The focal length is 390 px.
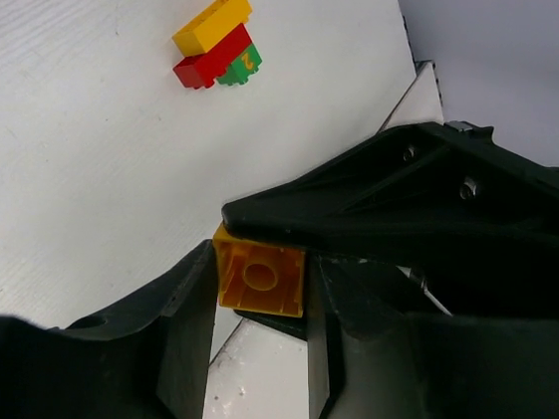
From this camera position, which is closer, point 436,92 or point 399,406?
point 399,406

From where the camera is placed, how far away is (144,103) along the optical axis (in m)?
0.30

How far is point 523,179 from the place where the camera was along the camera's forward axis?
10.9cm

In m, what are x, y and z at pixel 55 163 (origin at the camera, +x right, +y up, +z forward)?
(-0.153, 0.031, 0.261)

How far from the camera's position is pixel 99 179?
0.28 m

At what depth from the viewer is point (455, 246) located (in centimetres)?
10.3

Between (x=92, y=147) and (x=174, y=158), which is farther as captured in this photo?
(x=174, y=158)

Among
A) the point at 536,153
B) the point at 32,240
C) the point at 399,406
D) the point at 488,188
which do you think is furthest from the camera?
the point at 536,153

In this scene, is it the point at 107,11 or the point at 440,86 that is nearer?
the point at 107,11

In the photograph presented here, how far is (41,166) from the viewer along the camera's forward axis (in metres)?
0.26

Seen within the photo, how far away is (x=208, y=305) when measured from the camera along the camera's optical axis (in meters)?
0.12

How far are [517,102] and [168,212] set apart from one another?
1.885ft

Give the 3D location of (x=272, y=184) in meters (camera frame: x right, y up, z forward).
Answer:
(-0.008, 0.027, 0.418)

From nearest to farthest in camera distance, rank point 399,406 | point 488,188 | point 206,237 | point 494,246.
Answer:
point 399,406 < point 494,246 < point 488,188 < point 206,237

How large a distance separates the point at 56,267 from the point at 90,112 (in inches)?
4.43

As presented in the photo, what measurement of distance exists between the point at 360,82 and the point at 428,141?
395mm

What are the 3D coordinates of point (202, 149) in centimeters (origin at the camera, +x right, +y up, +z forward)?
(-6.9, 5.3, 34.6)

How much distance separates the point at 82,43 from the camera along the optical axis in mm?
260

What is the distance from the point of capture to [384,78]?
54.5 cm

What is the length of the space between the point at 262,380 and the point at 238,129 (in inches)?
11.44

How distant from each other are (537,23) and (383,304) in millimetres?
599

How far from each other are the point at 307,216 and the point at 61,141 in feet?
0.70

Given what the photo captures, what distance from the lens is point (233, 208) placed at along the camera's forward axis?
132 mm
